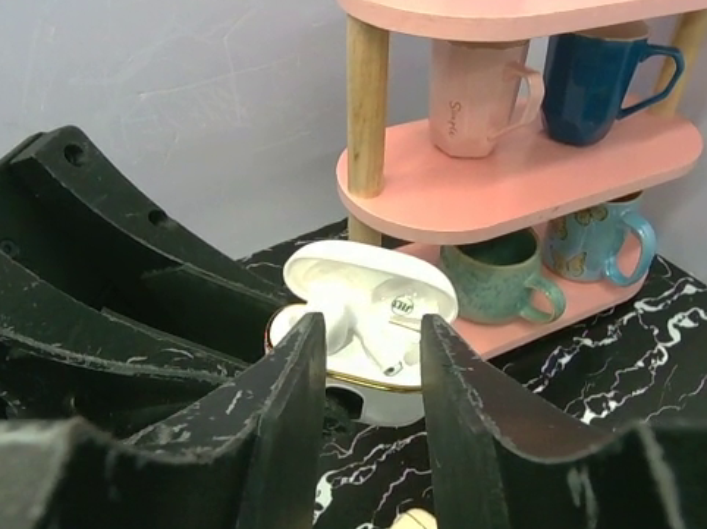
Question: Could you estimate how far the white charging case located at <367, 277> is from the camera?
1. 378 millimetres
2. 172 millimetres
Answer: 2.

